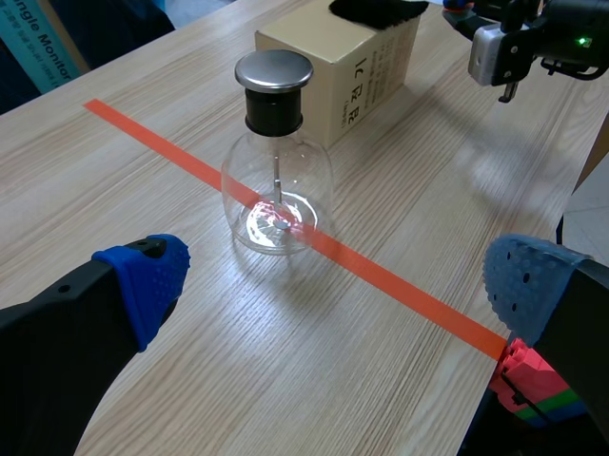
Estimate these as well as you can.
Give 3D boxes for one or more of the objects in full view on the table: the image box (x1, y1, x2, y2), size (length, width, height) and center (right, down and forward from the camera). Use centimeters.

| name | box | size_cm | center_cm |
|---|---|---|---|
| clear glass jar | [222, 131, 333, 255] | [8.5, 4.8, 10.4] | [-2.0, -2.0, 29.9] |

